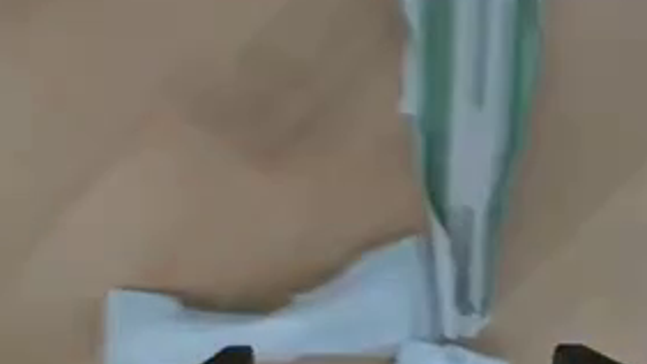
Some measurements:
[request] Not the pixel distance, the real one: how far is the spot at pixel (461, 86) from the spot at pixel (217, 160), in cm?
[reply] approx. 5.9 cm
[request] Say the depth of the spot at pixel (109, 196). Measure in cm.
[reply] approx. 18.1 cm
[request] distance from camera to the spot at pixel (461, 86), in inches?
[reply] approx. 6.8 in
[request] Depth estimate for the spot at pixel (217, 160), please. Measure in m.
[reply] approx. 0.179 m
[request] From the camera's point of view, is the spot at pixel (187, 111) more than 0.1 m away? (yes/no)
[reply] yes
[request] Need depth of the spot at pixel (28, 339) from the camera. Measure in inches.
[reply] approx. 7.5 in
